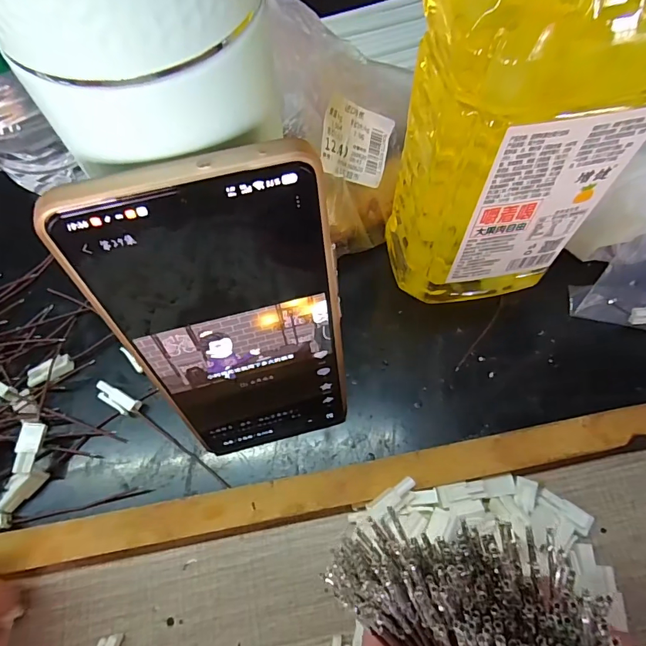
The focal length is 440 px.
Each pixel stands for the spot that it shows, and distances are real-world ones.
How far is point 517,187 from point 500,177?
0.01 m

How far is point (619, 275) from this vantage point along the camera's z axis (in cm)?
26.4

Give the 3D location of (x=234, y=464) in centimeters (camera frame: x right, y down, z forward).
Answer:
(-4.9, 7.8, 24.4)

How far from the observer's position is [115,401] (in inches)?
9.79

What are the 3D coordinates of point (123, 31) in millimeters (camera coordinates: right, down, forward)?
(-41, -60, 90)

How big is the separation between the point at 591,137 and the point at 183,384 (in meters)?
0.19

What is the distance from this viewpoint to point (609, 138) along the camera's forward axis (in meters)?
0.16

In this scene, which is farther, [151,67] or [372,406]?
[372,406]

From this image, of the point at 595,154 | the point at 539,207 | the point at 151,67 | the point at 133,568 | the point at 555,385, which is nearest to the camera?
the point at 151,67

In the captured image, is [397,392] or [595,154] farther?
[397,392]

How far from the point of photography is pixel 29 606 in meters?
0.21

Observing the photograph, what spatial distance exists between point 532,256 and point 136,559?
25.8 centimetres

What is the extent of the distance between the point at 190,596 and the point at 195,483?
0.05 m

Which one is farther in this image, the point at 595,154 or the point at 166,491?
the point at 166,491

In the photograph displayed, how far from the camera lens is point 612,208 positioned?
254 millimetres

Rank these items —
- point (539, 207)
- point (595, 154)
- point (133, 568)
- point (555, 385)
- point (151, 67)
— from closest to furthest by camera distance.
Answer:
point (151, 67) → point (595, 154) → point (539, 207) → point (133, 568) → point (555, 385)

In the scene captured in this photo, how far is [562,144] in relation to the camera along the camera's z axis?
0.536ft

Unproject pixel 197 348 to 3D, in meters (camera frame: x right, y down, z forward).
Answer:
(-0.048, 0.010, 0.168)

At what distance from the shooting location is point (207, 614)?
0.21 metres

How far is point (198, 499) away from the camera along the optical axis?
21.3cm

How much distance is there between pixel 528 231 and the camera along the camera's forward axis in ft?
0.69

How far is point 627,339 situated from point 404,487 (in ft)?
0.57
